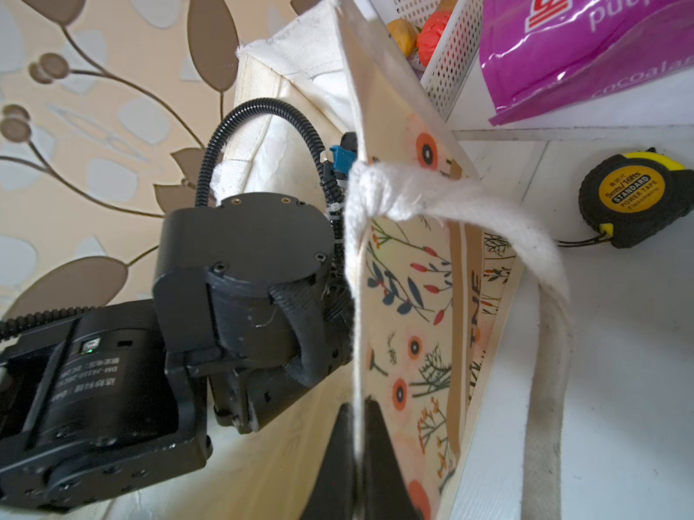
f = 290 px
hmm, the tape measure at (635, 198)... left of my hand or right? right
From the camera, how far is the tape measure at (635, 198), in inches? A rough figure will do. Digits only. 10
